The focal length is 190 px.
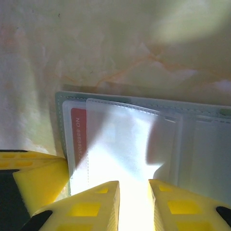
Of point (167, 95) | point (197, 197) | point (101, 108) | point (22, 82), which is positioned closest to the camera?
point (197, 197)

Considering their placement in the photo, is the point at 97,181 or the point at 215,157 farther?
the point at 97,181

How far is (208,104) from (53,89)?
106 mm

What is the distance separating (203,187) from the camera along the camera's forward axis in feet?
0.266

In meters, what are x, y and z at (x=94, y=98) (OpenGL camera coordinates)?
(-0.013, 0.010, -0.116)

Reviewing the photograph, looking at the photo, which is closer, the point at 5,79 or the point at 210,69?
the point at 210,69

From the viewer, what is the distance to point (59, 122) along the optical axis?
14.4 centimetres

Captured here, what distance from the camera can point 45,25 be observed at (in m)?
0.131

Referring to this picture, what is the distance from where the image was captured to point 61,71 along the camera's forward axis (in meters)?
0.130

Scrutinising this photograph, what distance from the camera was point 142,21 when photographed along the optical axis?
0.288 feet

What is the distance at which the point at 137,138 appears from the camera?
98 mm

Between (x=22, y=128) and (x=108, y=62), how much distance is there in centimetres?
11.9

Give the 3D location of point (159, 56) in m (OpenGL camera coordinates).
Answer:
(0.021, 0.028, -0.086)

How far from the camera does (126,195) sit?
0.362 feet

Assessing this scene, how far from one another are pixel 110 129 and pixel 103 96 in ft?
0.066

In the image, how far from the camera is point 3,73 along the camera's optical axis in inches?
7.13

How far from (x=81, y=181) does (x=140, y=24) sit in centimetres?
10.9
